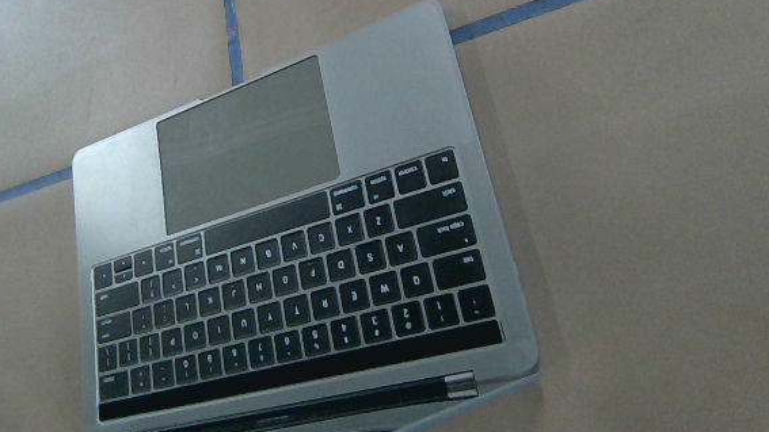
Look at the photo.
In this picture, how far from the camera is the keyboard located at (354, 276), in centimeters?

35.5 centimeters from the camera.

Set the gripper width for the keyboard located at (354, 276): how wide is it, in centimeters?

Around 10.5 centimeters, I'd say.

